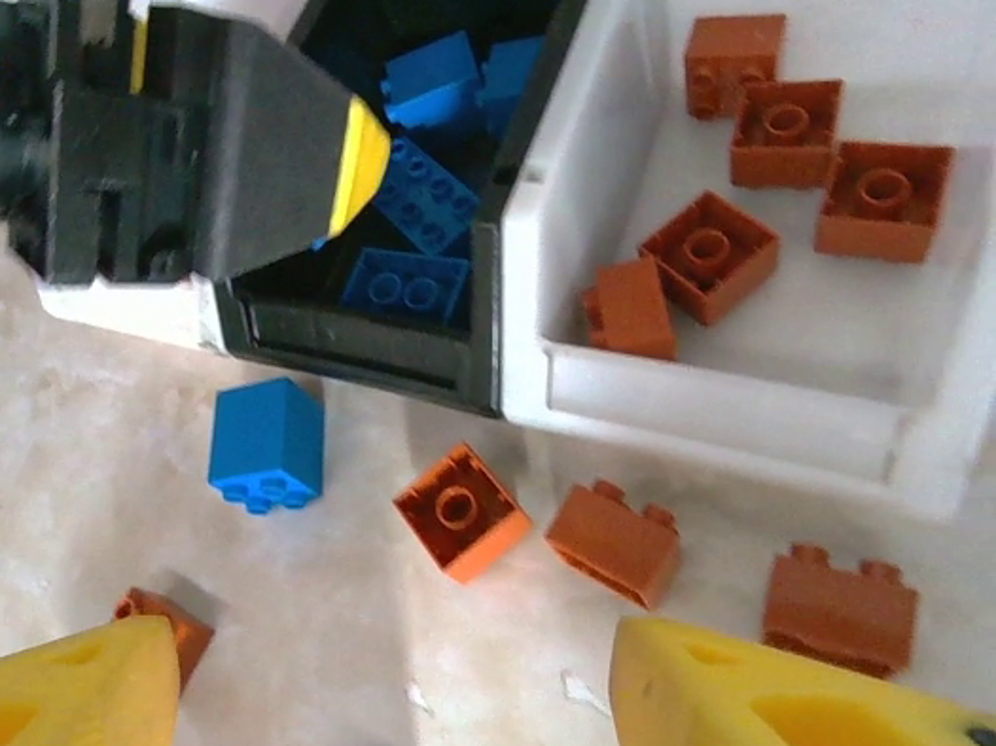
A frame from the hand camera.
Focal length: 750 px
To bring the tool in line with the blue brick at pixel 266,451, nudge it left.
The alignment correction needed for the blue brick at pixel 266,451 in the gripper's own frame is 45 mm to the left and 70 mm down.
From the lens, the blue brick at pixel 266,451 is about 268 mm away.
